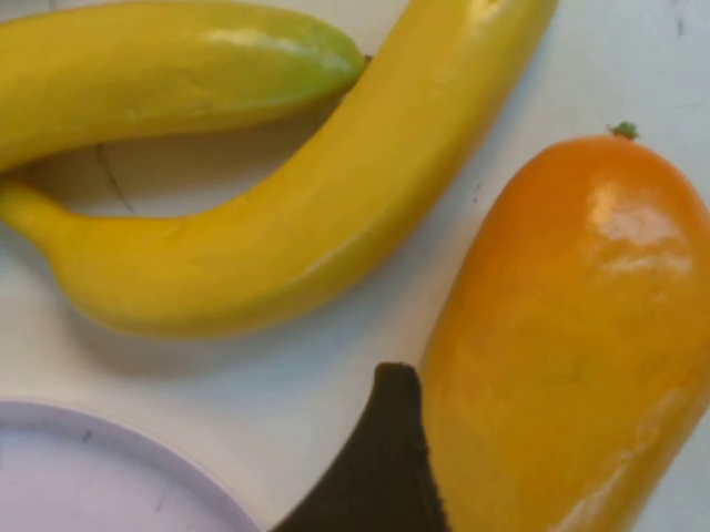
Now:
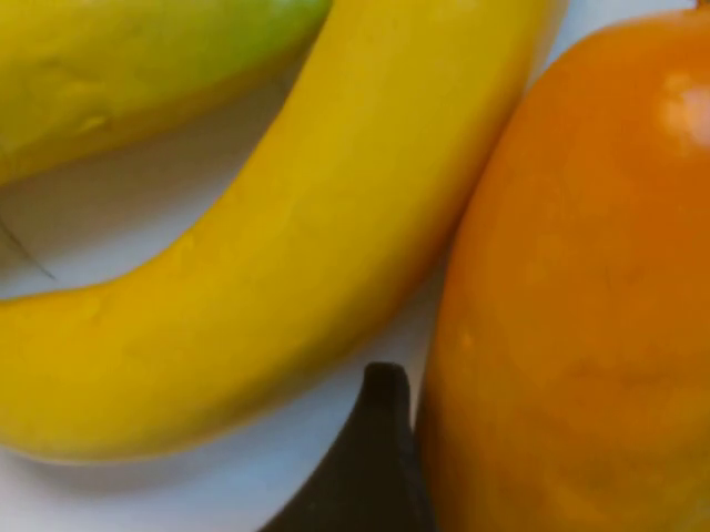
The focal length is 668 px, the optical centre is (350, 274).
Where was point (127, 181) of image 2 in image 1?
[200, 150]
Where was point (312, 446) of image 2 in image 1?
[287, 364]
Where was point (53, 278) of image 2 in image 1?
[132, 211]
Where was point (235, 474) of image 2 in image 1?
[227, 375]
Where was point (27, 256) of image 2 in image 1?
[118, 193]
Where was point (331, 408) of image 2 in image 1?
[306, 339]
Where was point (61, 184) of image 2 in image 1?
[154, 143]
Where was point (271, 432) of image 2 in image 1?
[259, 349]
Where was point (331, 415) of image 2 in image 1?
[305, 344]
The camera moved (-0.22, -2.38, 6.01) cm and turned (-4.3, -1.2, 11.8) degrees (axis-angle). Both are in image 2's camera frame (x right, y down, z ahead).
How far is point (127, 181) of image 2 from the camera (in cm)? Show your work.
Match in image 1: (200, 150)
Lens distortion: small
Without the rotation = (200, 150) rotated by (4.3, 1.2, -11.8) degrees = (185, 131)
Disparity in x = 185 - 127 = 58 px
Pixels from centre = 185 - 350 = -165 px
Depth = (focal length * move right - pixels from centre * move ahead) / disparity = (668 * (-0.22) - (-165) * 6.01) / 58 = (-146.96 - (-991.65)) / 58 = 844.69 / 58 = 14.6 cm
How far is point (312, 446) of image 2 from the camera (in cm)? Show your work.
Match in image 1: (287, 364)
Lens distortion: small
Without the rotation = (287, 364) rotated by (4.3, 1.2, -11.8) degrees = (316, 323)
Disparity in y = 323 - 446 = -123 px
Pixels from centre = 323 - 274 = 49 px
Depth = (focal length * move down - pixels from centre * move ahead) / disparity = (668 * (-2.38) - 49 * 6.01) / (-123) = (-1589.84 - 294.49) / (-123) = -1884.33 / (-123) = 15.3 cm
